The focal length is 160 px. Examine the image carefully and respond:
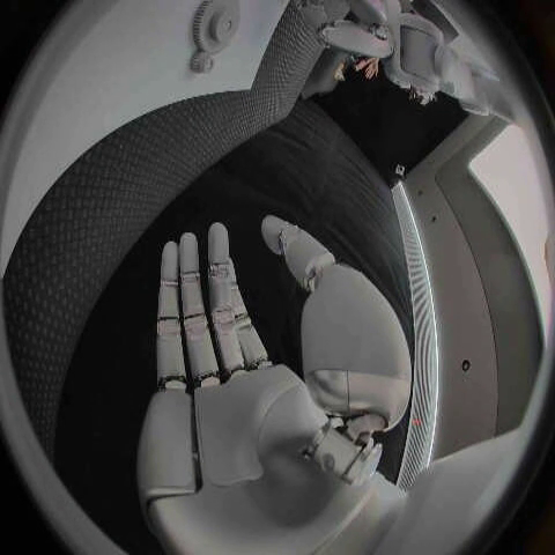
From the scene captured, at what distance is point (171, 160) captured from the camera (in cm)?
17.1

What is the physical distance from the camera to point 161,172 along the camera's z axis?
0.543 feet

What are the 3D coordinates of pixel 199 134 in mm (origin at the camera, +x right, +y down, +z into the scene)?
(-117, -182, 192)

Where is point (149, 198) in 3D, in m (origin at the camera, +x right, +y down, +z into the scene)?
(-0.175, -0.090, 0.170)

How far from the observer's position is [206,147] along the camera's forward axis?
0.232 m

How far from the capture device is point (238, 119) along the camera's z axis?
0.266 meters

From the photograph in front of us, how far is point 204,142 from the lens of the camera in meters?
0.216

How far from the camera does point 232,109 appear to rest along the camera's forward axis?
0.727 ft

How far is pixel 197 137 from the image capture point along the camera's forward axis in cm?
19.1

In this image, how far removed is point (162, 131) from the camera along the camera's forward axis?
0.125 m

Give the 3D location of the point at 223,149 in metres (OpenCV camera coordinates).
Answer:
(-0.110, -0.230, 0.296)

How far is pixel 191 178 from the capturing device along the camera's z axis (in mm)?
247
